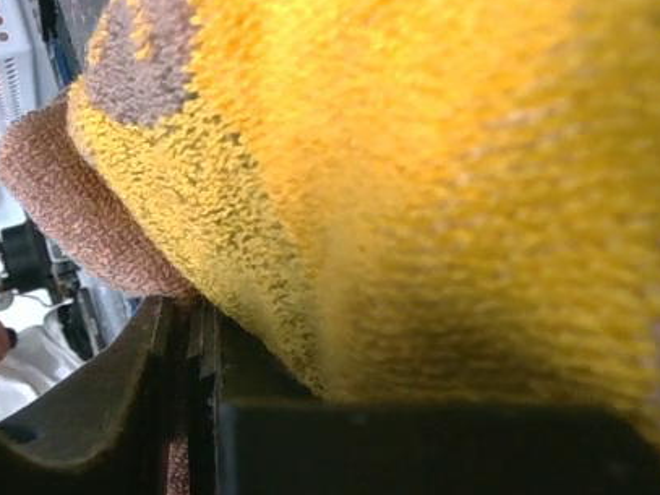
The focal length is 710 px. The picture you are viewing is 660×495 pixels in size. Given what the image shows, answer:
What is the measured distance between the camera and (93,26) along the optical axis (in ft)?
0.796

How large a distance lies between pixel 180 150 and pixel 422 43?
0.130ft

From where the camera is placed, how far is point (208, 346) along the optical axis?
0.353 feet

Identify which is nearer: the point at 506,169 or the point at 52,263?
the point at 506,169

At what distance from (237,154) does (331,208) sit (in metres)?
0.014

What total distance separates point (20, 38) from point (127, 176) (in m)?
0.534

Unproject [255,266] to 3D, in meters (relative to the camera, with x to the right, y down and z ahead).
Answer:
(-0.010, 0.003, 0.092)

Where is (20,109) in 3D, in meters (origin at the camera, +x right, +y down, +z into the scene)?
(-0.320, -0.142, 0.685)

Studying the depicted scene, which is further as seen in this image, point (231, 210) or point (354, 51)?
point (231, 210)

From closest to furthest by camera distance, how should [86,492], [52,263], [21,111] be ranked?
[86,492], [21,111], [52,263]

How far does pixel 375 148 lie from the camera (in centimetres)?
6.3

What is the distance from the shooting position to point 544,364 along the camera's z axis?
0.062m

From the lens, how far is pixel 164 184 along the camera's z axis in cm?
9.5

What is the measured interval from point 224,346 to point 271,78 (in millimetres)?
50

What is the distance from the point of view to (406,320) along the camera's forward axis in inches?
2.80

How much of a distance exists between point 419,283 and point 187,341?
0.065 m

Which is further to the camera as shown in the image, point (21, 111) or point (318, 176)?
point (21, 111)

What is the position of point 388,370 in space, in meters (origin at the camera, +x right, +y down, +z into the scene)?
(0.006, 0.013, 0.077)

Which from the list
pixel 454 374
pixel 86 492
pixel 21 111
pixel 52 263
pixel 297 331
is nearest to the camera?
pixel 86 492

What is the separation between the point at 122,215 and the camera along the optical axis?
0.128 metres

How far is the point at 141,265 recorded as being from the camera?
5.09 inches

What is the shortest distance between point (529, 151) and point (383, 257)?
20 mm

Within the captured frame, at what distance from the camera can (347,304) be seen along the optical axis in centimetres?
7.8
